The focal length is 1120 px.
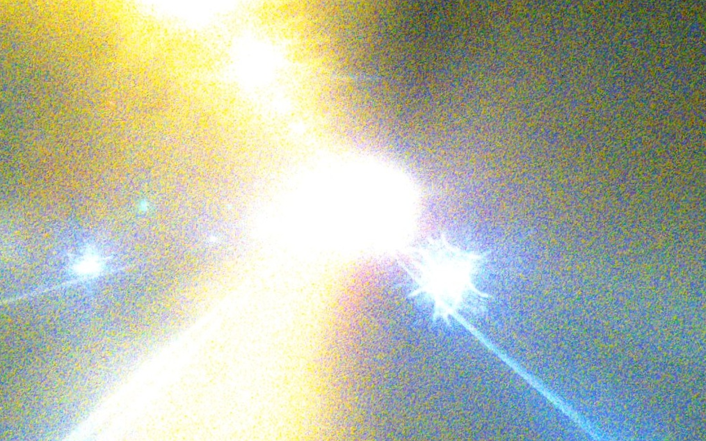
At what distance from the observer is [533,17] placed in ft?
57.6

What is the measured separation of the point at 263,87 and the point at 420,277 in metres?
10.2

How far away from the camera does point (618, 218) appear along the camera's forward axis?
47.4 feet

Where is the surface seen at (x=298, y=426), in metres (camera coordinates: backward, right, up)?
(-7.90, -0.39, -1.38)

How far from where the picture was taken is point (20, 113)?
24618 mm

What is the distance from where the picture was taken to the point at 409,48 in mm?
26454

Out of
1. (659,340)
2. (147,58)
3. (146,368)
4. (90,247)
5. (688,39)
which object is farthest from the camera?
(90,247)

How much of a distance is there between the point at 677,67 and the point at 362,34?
508 inches

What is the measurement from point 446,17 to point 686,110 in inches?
425

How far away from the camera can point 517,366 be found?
11265mm

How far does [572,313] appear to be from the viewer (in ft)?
49.3

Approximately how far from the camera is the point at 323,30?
2378 centimetres

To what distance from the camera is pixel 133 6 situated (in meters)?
20.6

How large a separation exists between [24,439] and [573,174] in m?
11.9

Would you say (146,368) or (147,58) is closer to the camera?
(146,368)

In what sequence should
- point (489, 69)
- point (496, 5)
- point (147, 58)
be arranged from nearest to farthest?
point (496, 5) → point (489, 69) → point (147, 58)

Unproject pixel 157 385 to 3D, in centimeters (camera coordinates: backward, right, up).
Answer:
(-958, -167, -134)

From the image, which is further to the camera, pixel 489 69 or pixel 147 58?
pixel 147 58

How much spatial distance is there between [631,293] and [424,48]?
1388 cm

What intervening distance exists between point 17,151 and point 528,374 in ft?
55.4

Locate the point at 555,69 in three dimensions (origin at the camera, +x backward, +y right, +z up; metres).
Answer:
(-17.64, 3.18, 2.26)

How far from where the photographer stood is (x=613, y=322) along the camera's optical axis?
45.6 ft
